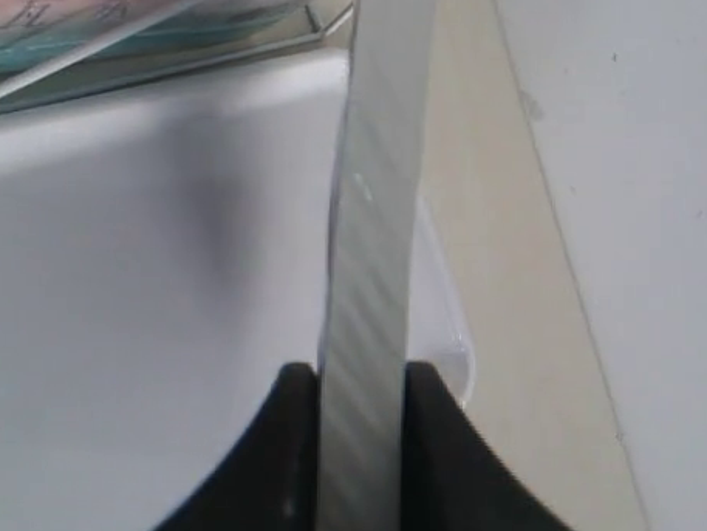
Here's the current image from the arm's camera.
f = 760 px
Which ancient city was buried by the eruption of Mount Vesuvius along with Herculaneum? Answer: Pompeii was buried along with Herculaneum when Mount Vesuvius erupted in AD 79.
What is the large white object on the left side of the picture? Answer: It is a shallow white tray with a rounded corner.
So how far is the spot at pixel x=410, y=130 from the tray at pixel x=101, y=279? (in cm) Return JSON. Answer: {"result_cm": 21.7}
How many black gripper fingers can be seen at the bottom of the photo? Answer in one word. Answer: Two
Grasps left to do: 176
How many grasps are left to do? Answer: 176 grasps
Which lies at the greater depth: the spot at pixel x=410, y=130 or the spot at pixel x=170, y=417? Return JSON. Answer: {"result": "spot at pixel x=170, y=417"}
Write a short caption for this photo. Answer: Gripper holding a long grey strip
